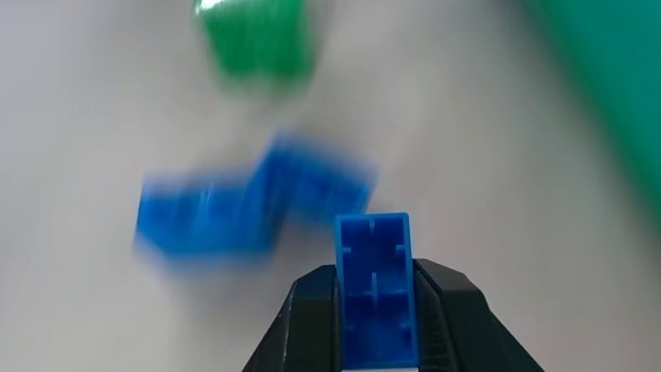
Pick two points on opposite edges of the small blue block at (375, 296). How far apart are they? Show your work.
Physical size ≈ 3.1 cm
Edges: (371, 214), (380, 368)
Apparent size = sqrt((380 - 371)^2 + (368 - 214)^2) = 154 px
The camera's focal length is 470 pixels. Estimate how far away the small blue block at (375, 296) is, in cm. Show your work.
Distance from the camera = focal length * physical size / apparent size = 470 * 3.1 / 154 = 9.5 cm
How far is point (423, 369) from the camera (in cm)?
8.4
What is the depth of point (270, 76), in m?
0.163
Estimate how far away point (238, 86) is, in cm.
16.5
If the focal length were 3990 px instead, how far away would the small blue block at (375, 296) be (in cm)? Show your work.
Distance from the camera = focal length * physical size / apparent size = 3990 * 3.1 / 154 = 80.3 cm
